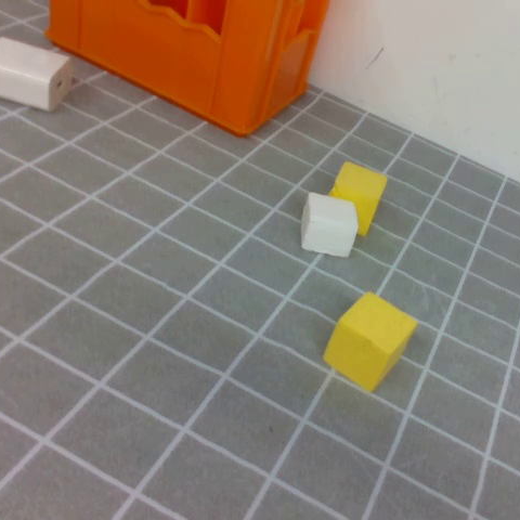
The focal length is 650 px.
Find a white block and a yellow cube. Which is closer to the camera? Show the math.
White block: pixel (27, 75), depth ≈ 46.4 cm
Yellow cube: pixel (372, 335), depth ≈ 35.9 cm
Comparison: 35.9 < 46.4
Closer: yellow cube
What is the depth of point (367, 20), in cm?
59.4
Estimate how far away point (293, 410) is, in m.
0.35
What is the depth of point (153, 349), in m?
0.35
